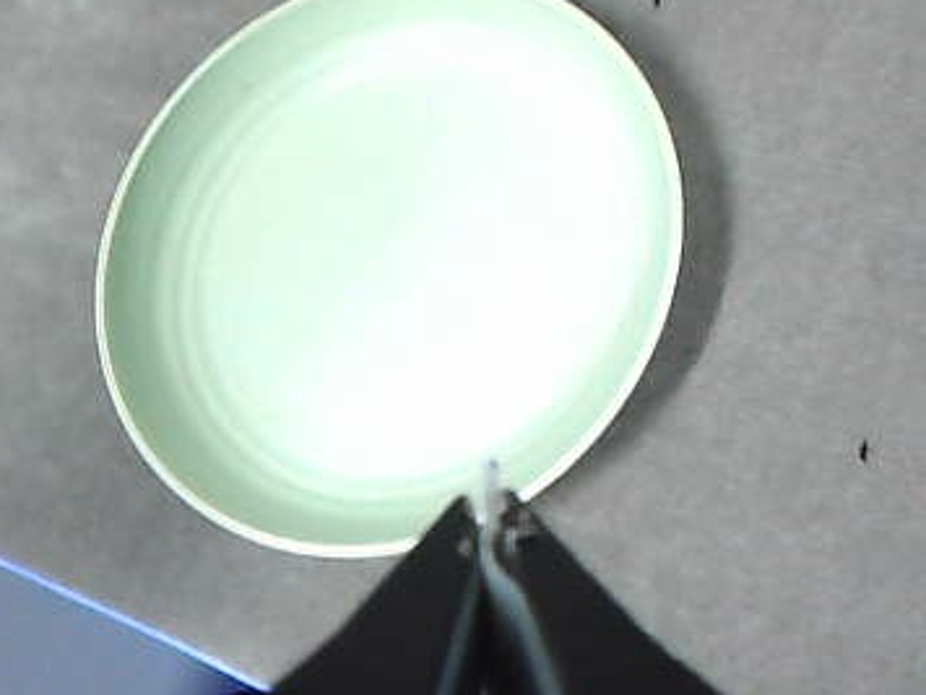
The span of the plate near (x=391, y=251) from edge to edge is 8 in.
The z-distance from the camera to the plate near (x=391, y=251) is 15 in.
